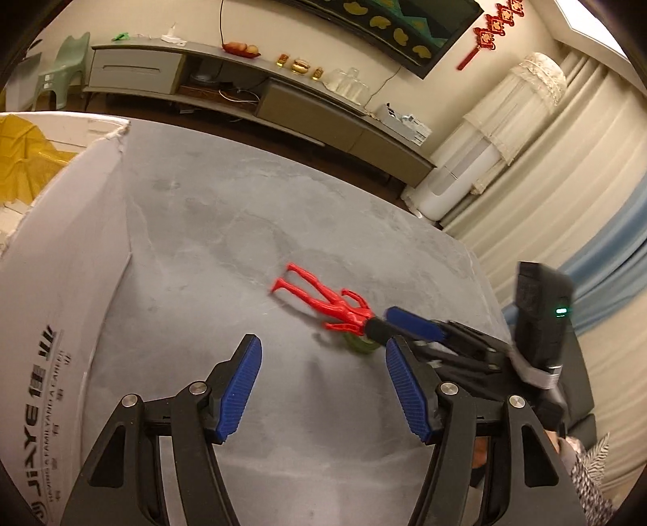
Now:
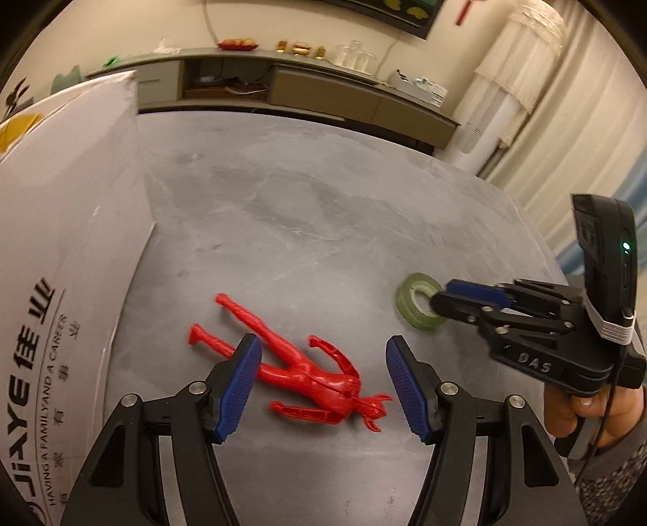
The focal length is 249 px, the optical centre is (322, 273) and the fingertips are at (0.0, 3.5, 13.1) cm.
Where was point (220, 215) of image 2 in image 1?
[188, 255]
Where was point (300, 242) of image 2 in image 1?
[254, 292]
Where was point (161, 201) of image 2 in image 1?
[137, 229]
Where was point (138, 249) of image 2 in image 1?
[115, 280]
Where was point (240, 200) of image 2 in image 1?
[207, 242]
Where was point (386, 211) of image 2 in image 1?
[336, 266]
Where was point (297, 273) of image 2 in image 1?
[249, 321]
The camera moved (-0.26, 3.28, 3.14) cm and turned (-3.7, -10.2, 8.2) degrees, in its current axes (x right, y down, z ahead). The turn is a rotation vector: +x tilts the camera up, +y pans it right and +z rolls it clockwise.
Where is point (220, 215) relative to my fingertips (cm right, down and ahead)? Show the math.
In image 1: (188, 255)
Lens distortion: too large to triangulate
Depth ~ 18.8 cm
Right of the camera ~ -8.4 cm
Down from the camera ~ -4.8 cm
Offset = (right, down, depth) - fingertips = (-8.4, -4.8, 18.8) - (0.0, 3.5, 13.1) = (-8.4, -8.3, 5.7) cm
Would the fingertips close on that exact spot? no
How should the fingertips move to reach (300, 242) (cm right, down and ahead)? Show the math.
In image 1: (254, 292)
Lens distortion: small
Without the rotation = (254, 292) rotated by (3.7, 10.2, -8.2) degrees = (302, 282)
Parallax in y = 282 - 242 = 40 px
Pixels from centre = 282 - 273 = 9 px
Depth = (focal length * move down - pixels from centre * move ahead) / parallax = (249 * 3.28 - 9 * 3.14) / 40 = (816.72 - 28.26) / 40 = 788.46 / 40 = 19.7 cm
Right of the camera = (x - centre x) * depth / focal length = (300 - 322) * 19.7 / 249 = -1.7 cm
Down from the camera = (y - centre y) * depth / focal length = (242 - 273) * 19.7 / 249 = -2.5 cm
Offset = (right, down, depth) - fingertips = (-1.7, -2.5, 19.7) - (0.0, 3.5, 13.1) = (-1.7, -6.0, 6.6) cm
Would the fingertips close on that exact spot? no
